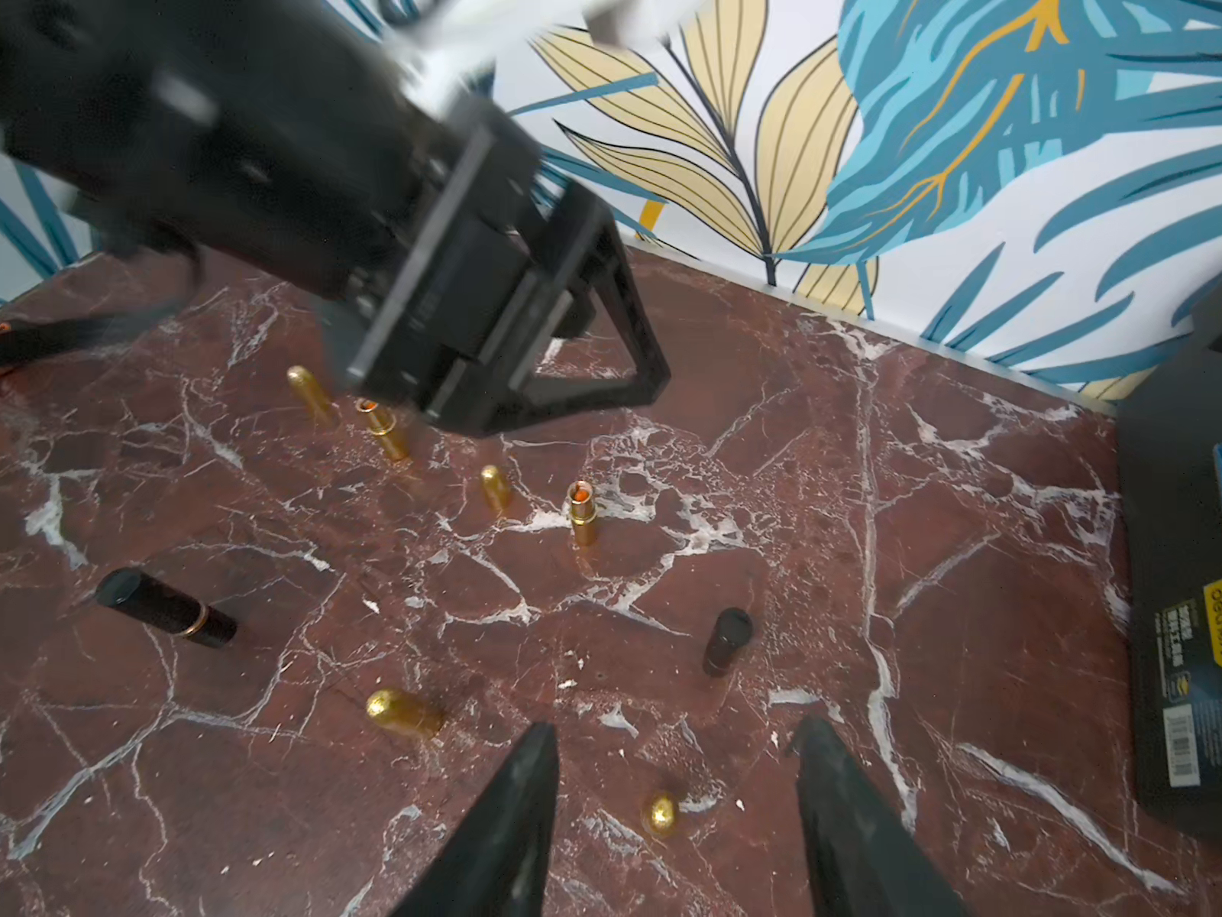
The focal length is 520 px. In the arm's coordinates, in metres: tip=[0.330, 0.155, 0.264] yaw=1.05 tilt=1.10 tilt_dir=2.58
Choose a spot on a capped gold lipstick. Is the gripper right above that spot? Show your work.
Capped gold lipstick: pixel (663, 811)
Going straight down, the gripper lands at: (640, 822)
Error right in the picture ~ 0.008 m
Error up in the picture ~ 0.001 m
Picture right, in the arm's axes = (cos(yaw), sin(yaw)) = (cos(1.05), sin(1.05)) = (0.498, 0.867)
Picture up, in the arm's axes = (-sin(yaw), cos(yaw)) = (-0.867, 0.498)
Move = error right * picture right + error up * picture up = 0.008 * (0.498, 0.867) + 0.001 * (-0.867, 0.498) = (0.003, 0.007) m
New position = tip + move = (0.330, 0.155) + (0.003, 0.007) = (0.333, 0.162) m
Length of the move = sqrt(0.003**2 + 0.007**2) = 0.008 m
Lined up (within 0.02 m)? 0.008 < 0.02, so yes
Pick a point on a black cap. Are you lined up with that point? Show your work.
Black cap: pixel (728, 643)
Going straight down, the gripper lands at: (640, 822)
Error right in the picture ~ 0.041 m
Error up in the picture ~ 0.072 m
Picture right, in the arm's axes = (cos(yaw), sin(yaw)) = (cos(1.05), sin(1.05)) = (0.498, 0.867)
Picture up, in the arm's axes = (-sin(yaw), cos(yaw)) = (-0.867, 0.498)
Move = error right * picture right + error up * picture up = 0.041 * (0.498, 0.867) + 0.072 * (-0.867, 0.498) = (-0.042, 0.071) m
New position = tip + move = (0.330, 0.155) + (-0.042, 0.071) = (0.288, 0.226) m
Length of the move = sqrt((-0.042)**2 + 0.071**2) = 0.082 m
Lined up (within 0.02 m)? 0.082 >= 0.02, so no
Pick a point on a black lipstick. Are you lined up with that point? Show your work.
Black lipstick: pixel (166, 609)
Going straight down, the gripper lands at: (640, 822)
Error right in the picture ~ -0.270 m
Error up in the picture ~ 0.084 m
Picture right, in the arm's axes = (cos(yaw), sin(yaw)) = (cos(1.05), sin(1.05)) = (0.498, 0.867)
Picture up, in the arm's axes = (-sin(yaw), cos(yaw)) = (-0.867, 0.498)
Move = error right * picture right + error up * picture up = -0.270 * (0.498, 0.867) + 0.084 * (-0.867, 0.498) = (-0.207, -0.192) m
New position = tip + move = (0.330, 0.155) + (-0.207, -0.192) = (0.123, -0.037) m
Length of the move = sqrt((-0.207)**2 + (-0.192)**2) = 0.282 m
Lined up (within 0.02 m)? 0.282 >= 0.02, so no
